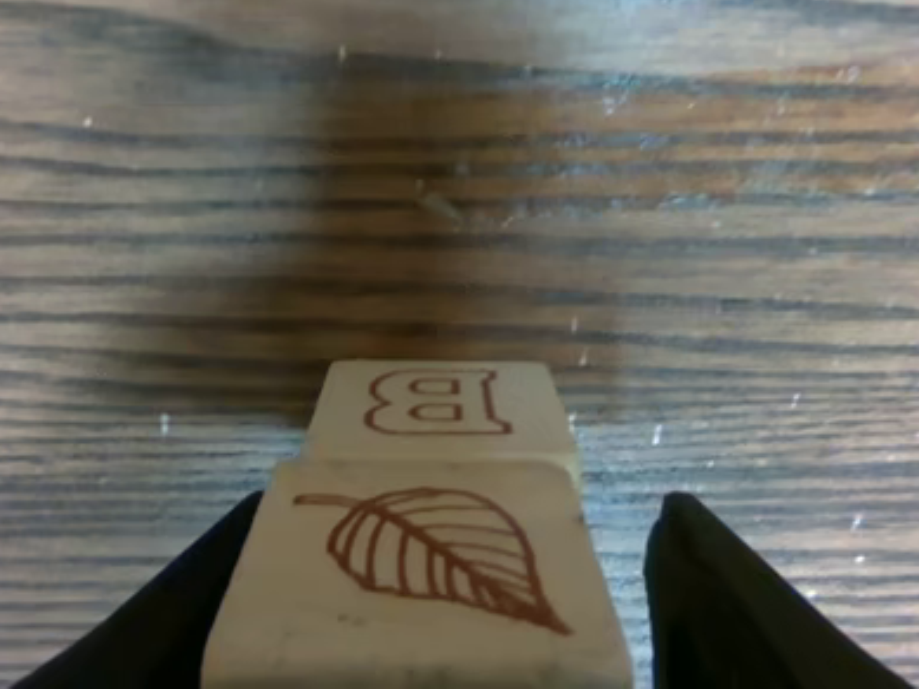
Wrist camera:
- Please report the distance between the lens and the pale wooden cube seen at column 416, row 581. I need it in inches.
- I'd say 2.5 inches.
